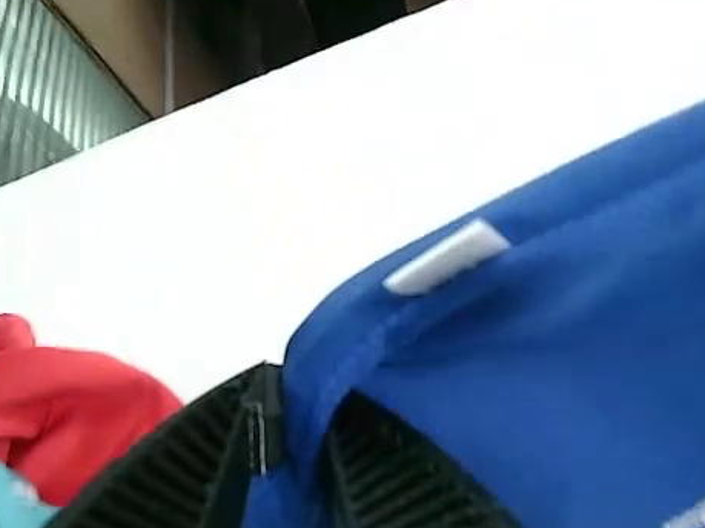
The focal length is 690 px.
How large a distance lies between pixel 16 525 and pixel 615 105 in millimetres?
395

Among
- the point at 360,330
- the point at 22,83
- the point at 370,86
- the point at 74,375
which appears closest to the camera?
the point at 360,330

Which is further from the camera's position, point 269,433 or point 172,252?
point 172,252

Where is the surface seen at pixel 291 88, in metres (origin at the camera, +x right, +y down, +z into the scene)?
(-0.047, -0.133, 0.530)

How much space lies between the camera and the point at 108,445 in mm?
395

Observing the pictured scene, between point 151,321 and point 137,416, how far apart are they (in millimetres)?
76

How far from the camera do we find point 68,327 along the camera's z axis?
0.476 meters

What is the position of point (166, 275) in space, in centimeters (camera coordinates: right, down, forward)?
(-12.8, 0.8, 47.2)

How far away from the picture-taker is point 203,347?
0.429 meters

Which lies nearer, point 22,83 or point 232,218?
point 232,218

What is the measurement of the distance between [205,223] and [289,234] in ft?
0.231

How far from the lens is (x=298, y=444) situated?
120 mm

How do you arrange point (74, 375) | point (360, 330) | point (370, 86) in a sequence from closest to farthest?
point (360, 330) < point (74, 375) < point (370, 86)

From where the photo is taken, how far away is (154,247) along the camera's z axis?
490 mm

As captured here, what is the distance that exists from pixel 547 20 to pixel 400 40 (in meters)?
0.103

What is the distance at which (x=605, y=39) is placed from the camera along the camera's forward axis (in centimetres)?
45.4

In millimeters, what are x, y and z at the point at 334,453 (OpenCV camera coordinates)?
(-3, 30, 109)

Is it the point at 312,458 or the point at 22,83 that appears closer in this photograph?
the point at 312,458

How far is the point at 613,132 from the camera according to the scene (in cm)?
41.3

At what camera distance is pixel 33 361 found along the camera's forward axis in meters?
0.403

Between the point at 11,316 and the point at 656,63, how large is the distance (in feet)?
1.464

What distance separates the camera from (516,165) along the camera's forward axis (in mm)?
424
